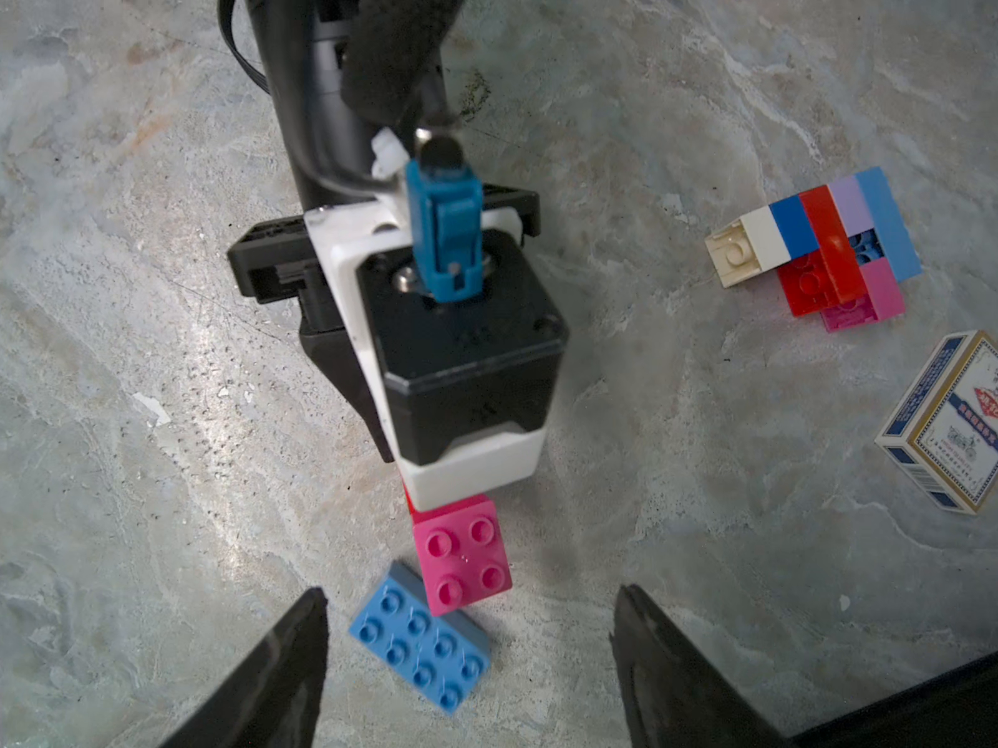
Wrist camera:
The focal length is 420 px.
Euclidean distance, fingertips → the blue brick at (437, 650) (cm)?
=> Approximately 14 cm.
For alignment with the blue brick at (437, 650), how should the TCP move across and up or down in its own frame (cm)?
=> Left: 1 cm, then down: 12 cm.
